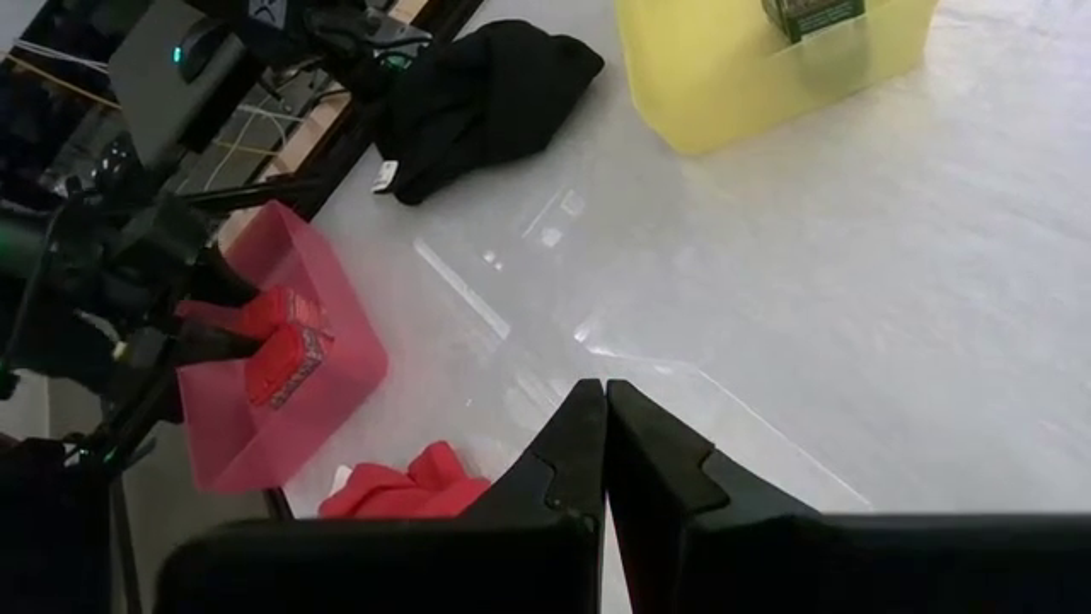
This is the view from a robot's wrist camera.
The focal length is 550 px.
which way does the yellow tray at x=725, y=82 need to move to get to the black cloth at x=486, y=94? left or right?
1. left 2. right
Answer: 1
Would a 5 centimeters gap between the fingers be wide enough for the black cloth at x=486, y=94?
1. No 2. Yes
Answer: 1
